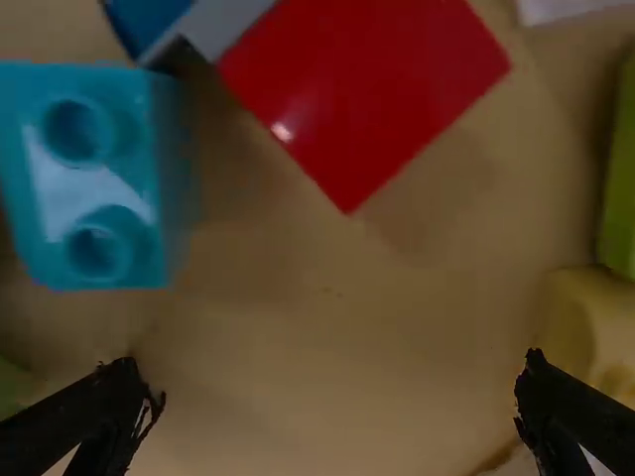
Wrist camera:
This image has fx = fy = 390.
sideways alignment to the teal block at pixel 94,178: left by 1.3 inches
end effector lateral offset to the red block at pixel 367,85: right by 0.2 inches
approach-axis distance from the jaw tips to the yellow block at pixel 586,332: 0.3 inches
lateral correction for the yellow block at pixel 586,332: right
